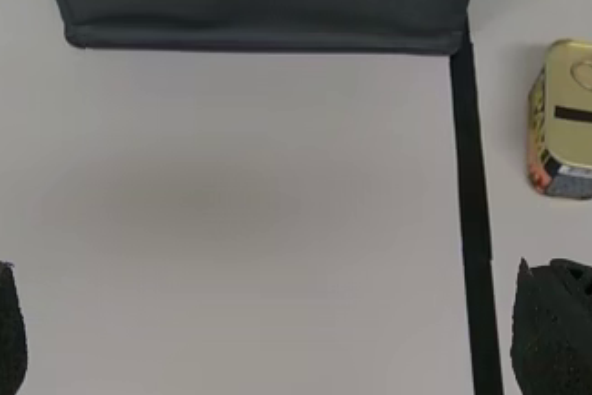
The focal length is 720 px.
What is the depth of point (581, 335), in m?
0.091
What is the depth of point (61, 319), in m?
0.447
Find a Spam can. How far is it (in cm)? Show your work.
Pixel: (580, 99)
Opposite edges: (580, 42), (580, 197)
Apparent size = 197 - 42 = 155 px
Actual size ≈ 10.8 cm
Distance = focal length · actual size / apparent size = 720 · 10.8 / 155 = 50.2 cm
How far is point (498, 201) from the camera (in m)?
0.488
